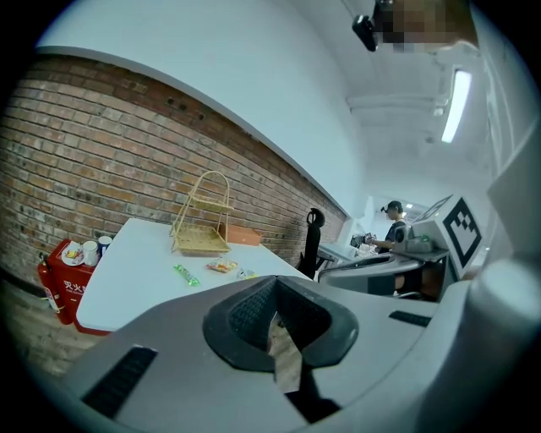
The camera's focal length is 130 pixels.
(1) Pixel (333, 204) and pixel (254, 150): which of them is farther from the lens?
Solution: Pixel (333, 204)
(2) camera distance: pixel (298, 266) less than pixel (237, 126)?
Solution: Nope
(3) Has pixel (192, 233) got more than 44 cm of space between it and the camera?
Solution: Yep
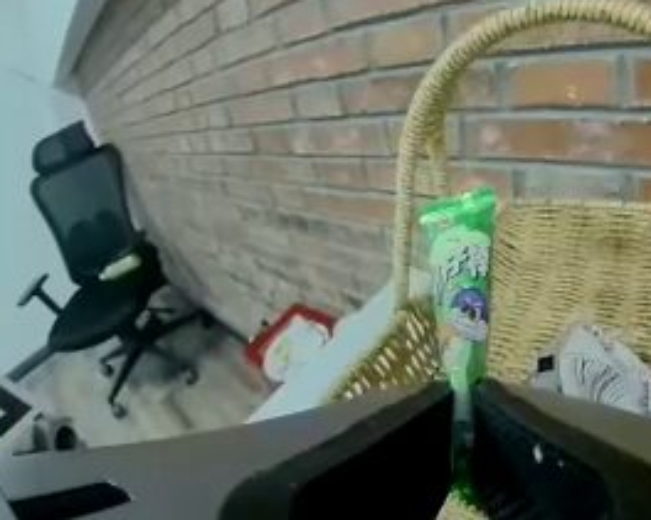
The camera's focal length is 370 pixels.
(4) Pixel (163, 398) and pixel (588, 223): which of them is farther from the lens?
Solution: Pixel (163, 398)
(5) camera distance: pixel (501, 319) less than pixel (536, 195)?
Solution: Yep
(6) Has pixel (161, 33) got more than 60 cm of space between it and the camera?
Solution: Yep
